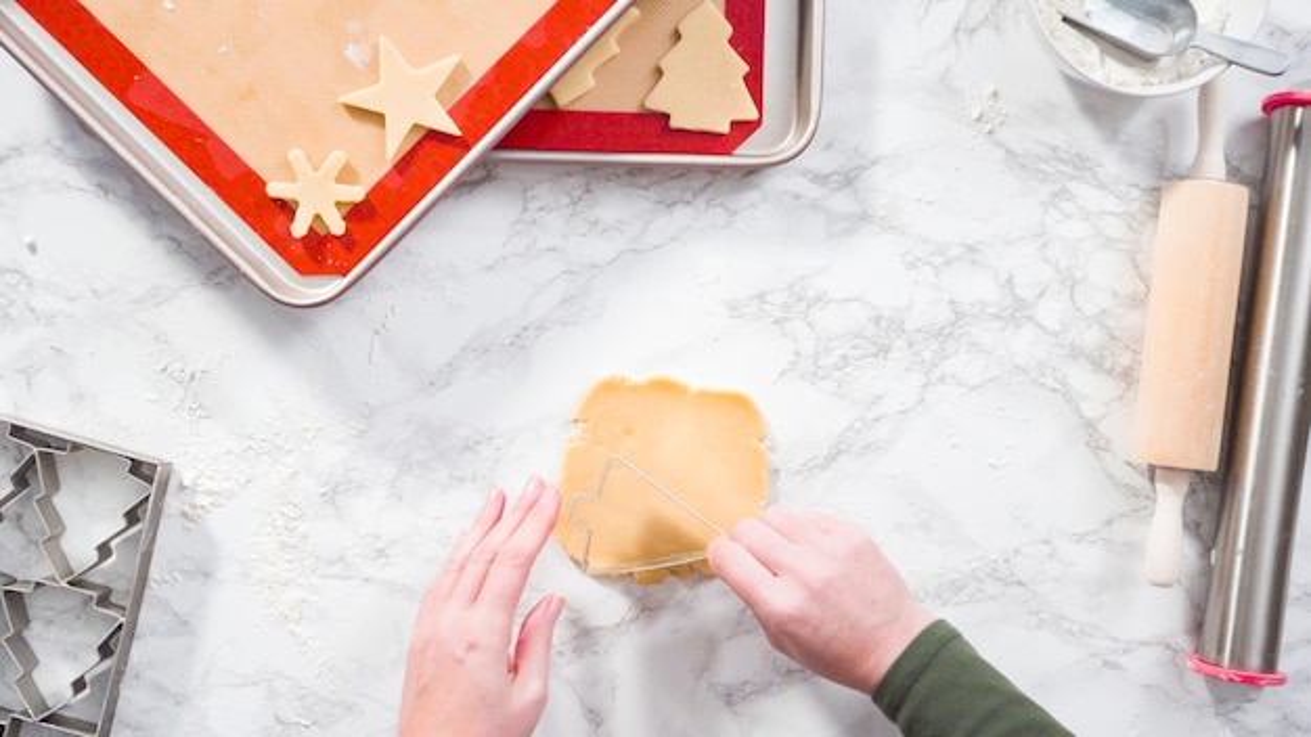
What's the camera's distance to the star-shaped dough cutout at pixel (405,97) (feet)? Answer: 3.8
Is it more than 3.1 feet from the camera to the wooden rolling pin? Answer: yes
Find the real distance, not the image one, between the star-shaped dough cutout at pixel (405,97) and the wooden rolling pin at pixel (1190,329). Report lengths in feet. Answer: 1.8
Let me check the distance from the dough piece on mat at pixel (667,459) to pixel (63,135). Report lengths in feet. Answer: 1.5
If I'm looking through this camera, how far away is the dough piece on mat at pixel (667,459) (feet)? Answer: 4.0
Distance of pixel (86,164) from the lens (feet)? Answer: 4.0
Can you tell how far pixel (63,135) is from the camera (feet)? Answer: 4.0
